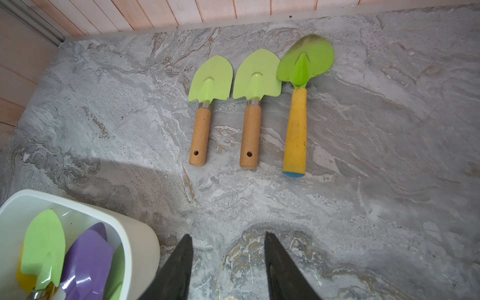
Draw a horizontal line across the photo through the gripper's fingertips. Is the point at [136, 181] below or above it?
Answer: above
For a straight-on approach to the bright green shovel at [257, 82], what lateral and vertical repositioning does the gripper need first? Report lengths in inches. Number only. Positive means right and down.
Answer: 1.5, -2.3
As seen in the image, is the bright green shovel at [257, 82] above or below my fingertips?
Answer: above
